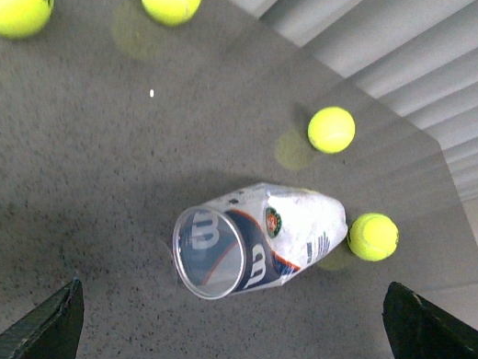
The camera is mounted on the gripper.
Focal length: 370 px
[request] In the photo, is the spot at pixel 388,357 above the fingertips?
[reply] no
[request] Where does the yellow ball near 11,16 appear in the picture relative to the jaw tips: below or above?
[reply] above
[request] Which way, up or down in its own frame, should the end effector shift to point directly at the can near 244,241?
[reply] down
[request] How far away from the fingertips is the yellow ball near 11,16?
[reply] 267 millimeters
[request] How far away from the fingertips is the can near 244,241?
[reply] 187 millimeters
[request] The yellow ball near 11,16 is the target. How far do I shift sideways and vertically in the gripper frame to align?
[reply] 140 millimeters to the left, then 65 millimeters up
